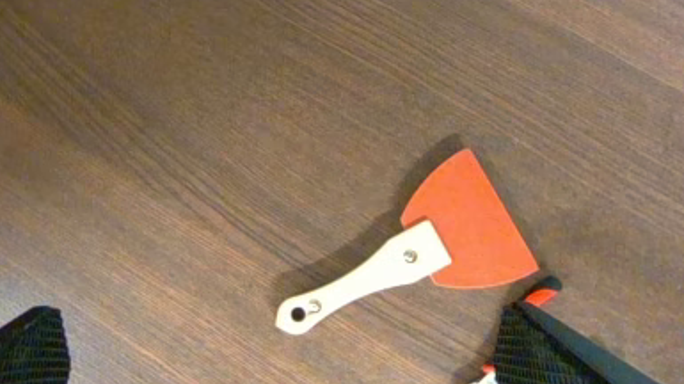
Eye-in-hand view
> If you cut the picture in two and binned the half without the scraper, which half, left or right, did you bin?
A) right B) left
B
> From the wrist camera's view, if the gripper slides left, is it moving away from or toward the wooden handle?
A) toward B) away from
B
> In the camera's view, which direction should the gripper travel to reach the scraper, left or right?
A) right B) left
A
